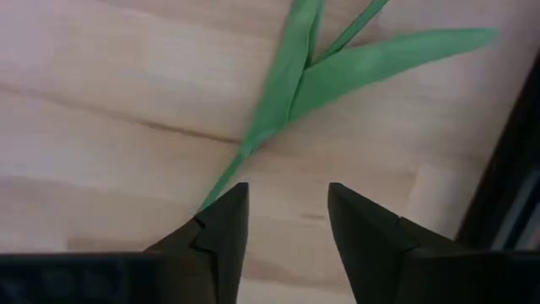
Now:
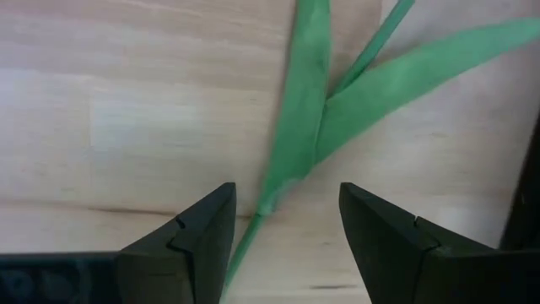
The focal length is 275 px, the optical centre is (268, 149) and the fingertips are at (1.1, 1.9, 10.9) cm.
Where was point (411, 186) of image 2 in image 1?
[396, 139]
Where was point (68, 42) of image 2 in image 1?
out of view
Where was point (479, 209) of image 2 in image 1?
[457, 171]
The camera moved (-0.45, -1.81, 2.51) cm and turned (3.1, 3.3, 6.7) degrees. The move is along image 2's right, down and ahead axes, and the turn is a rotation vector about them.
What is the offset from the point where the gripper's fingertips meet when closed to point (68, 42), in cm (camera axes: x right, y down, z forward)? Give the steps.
In image 1: out of view, so can't triangulate
Estimated depth ≈ 9.4 cm
Right of the camera ≈ -7.0 cm
Down from the camera ≈ -3.7 cm
From the fingertips = (right, down, depth) − fingertips = (-7.0, -3.7, 9.4) − (1.1, 1.9, 10.9) = (-8.1, -5.6, -1.5) cm
Between the fingers? no
